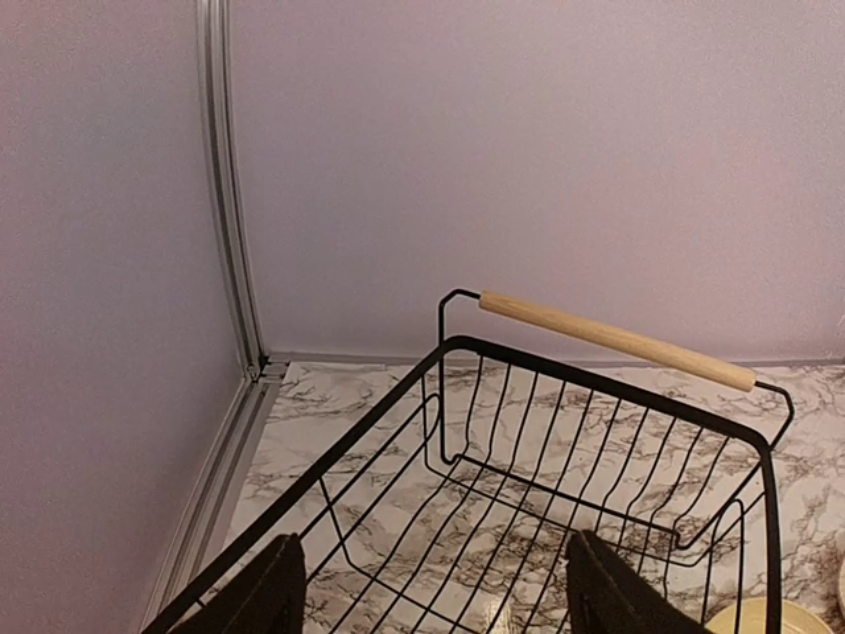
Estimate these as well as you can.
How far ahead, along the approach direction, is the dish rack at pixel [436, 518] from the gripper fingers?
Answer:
23.9 centimeters.
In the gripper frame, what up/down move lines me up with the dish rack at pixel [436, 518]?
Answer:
25.6 centimeters down.
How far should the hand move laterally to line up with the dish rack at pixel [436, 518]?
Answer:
0.4 centimeters right.
